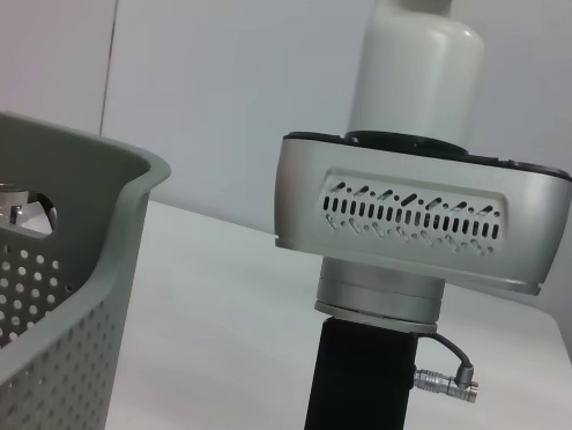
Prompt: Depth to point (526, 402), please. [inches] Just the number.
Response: 23.9

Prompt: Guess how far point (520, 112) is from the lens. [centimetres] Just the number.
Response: 80.5

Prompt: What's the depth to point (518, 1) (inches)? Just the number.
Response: 30.7

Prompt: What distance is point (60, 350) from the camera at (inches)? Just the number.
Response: 10.6

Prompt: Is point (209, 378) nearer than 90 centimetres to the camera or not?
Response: Yes

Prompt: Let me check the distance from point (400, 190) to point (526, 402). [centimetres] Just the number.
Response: 38.7

